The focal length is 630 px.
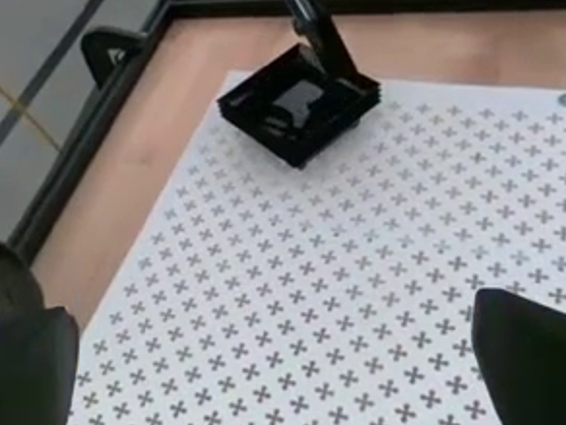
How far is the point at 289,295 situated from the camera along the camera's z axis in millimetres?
290

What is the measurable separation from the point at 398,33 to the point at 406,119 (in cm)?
30.1

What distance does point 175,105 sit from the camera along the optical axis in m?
0.605

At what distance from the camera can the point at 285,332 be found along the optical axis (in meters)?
0.278

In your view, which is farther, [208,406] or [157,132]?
[157,132]

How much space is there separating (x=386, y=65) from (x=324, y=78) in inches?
10.56

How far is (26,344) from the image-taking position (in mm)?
83

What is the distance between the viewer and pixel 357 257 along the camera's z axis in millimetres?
299

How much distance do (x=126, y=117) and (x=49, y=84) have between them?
185.1 centimetres

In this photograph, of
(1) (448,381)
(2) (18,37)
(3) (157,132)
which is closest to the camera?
(1) (448,381)

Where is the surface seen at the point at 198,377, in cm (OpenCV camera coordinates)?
(-3.7, 7.1, 27.0)

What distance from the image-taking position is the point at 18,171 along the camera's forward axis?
196.3 cm

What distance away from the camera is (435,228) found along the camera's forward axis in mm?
303

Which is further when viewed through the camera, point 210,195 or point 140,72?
point 140,72

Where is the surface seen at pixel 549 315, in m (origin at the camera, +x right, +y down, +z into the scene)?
(0.038, 0.015, 0.096)

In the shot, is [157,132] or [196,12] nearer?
[157,132]

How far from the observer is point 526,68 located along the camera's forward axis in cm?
56.1

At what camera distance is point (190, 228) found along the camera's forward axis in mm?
325

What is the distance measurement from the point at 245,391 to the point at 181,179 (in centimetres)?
13.1

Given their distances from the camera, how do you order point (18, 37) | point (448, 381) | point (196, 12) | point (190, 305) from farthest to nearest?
point (18, 37), point (196, 12), point (190, 305), point (448, 381)

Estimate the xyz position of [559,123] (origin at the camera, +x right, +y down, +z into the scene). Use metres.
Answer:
(0.137, -0.045, 0.330)

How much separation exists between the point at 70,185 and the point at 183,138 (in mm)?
110

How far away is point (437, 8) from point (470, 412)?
1.568 feet
